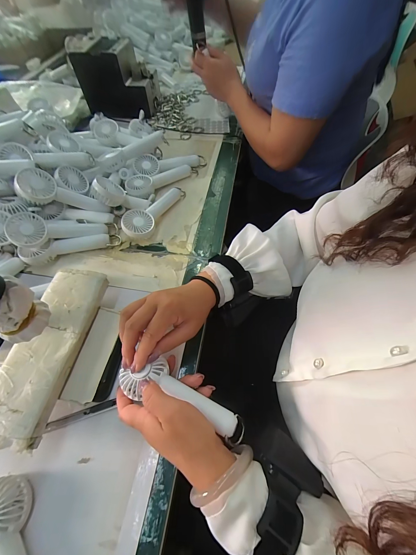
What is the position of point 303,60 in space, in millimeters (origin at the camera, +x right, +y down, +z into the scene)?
(158, -361, 393)

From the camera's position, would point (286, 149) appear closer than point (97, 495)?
No

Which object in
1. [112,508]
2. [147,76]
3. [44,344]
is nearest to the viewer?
[112,508]

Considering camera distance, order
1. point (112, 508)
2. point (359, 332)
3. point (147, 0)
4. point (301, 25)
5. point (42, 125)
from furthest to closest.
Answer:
point (147, 0)
point (42, 125)
point (301, 25)
point (112, 508)
point (359, 332)

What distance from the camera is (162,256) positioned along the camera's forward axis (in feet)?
1.390

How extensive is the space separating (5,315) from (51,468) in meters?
0.192

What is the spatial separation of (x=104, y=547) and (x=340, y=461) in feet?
0.821

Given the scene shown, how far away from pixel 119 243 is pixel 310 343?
0.356m

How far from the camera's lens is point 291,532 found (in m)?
0.197

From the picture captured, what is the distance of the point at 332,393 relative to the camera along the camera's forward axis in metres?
0.206

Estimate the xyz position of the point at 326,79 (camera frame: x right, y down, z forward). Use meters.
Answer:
(0.202, -0.338, 0.404)

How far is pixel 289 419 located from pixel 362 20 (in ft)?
1.922

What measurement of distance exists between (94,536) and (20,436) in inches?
4.96

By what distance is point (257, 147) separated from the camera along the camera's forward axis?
0.536 meters

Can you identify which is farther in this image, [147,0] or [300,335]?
[147,0]

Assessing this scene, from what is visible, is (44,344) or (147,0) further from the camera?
(147,0)

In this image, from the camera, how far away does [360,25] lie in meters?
0.366

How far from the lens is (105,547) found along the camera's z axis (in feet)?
0.773

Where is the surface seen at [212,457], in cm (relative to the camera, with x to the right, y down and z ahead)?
(0.4, 16.3, 21.4)

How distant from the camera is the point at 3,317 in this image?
0.707ft

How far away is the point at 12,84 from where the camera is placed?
2.293 ft

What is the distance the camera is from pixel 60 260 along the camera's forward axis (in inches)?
16.79

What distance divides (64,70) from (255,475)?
1214mm
